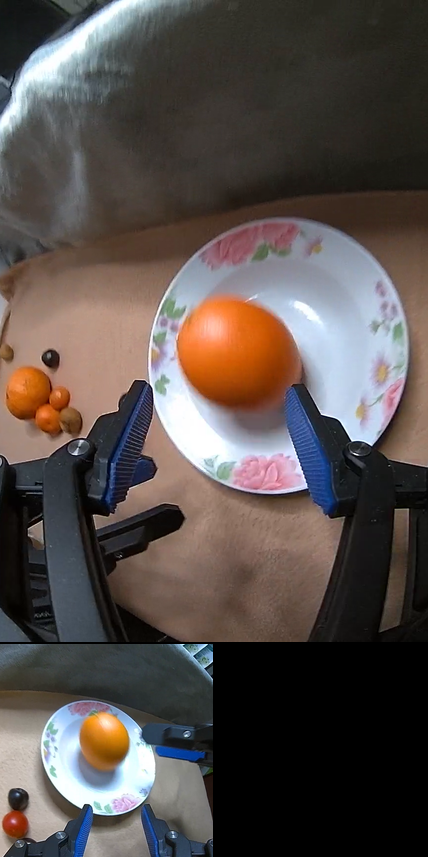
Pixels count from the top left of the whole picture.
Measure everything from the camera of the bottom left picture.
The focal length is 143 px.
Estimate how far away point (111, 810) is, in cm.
16.9
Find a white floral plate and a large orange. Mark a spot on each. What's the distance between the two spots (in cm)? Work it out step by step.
White floral plate: pixel (65, 761), depth ~ 17.6 cm
Large orange: pixel (104, 741), depth ~ 14.6 cm
Difference across the image ~ 5.7 cm
Depth difference = 17.6 - 14.6 = 3.0 cm
Straight-line distance = sqrt(difference across the image**2 + depth difference**2) = sqrt(5.7**2 + 3.0**2) = 6.4 cm
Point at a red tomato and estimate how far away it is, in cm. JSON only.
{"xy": [15, 823], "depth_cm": 10.8}
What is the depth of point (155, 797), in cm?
25.2
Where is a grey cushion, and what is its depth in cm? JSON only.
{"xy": [97, 663], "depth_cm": 16.1}
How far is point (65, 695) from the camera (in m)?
0.204
